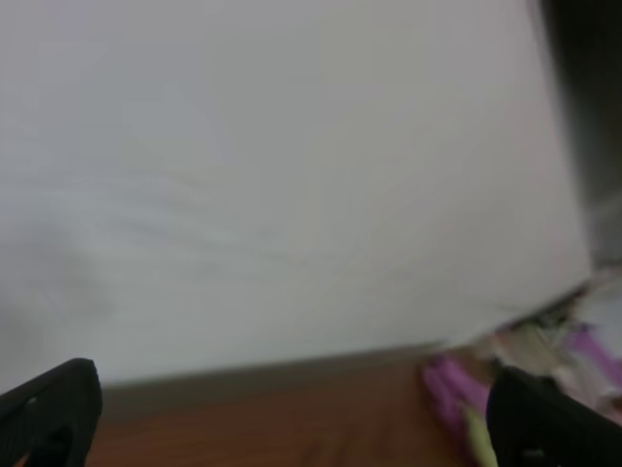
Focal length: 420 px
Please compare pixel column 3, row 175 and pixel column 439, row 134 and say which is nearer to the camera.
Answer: pixel column 3, row 175
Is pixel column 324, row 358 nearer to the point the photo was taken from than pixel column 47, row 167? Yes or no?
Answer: no
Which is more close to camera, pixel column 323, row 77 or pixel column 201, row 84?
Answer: pixel column 201, row 84
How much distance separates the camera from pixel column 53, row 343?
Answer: 10.0 in
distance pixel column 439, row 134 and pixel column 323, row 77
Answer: 4.6 in
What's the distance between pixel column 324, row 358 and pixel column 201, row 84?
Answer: 17.1 in
